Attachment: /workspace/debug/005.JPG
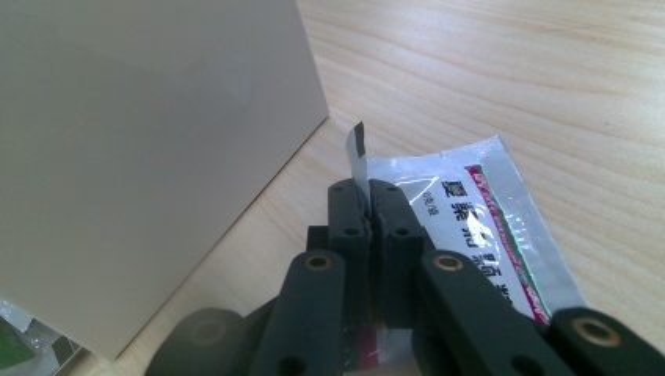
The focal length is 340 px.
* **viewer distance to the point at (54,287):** 8.9 cm
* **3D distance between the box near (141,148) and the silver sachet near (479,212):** 9.9 cm
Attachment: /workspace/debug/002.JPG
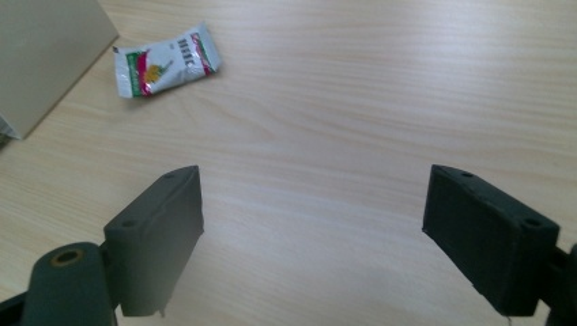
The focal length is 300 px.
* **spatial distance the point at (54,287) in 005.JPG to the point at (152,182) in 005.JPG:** 3.6 cm
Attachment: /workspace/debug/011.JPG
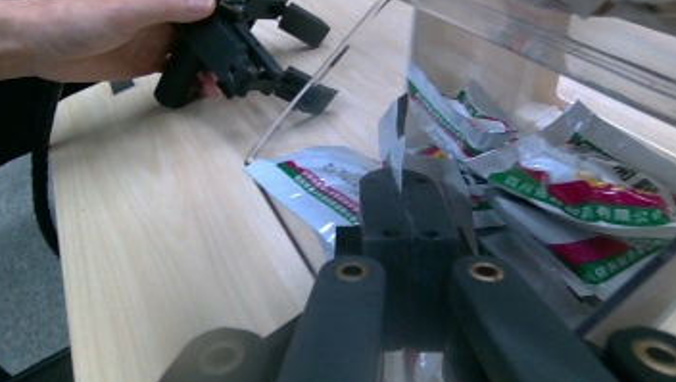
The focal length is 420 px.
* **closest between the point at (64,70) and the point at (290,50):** the point at (64,70)
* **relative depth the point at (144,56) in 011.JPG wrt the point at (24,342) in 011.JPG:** -74.2 cm
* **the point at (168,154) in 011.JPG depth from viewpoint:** 31.8 cm
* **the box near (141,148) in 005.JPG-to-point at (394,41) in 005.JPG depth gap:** 8.7 cm
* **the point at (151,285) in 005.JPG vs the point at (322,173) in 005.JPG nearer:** the point at (151,285) in 005.JPG
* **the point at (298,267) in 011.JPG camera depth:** 22.9 cm
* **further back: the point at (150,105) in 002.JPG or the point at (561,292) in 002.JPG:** the point at (150,105) in 002.JPG
